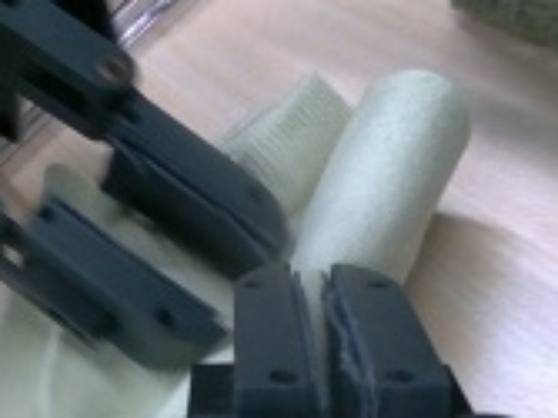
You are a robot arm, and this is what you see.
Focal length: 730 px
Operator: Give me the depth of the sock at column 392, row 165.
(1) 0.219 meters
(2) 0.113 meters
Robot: (2)
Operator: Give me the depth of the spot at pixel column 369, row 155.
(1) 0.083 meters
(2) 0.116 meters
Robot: (2)
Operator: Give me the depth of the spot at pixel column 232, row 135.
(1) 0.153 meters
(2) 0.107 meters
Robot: (1)
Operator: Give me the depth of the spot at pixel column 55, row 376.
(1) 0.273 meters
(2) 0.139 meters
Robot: (2)
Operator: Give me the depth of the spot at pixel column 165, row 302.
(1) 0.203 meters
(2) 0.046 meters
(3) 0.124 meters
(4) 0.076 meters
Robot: (3)
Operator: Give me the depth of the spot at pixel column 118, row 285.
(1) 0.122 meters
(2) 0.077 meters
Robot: (1)
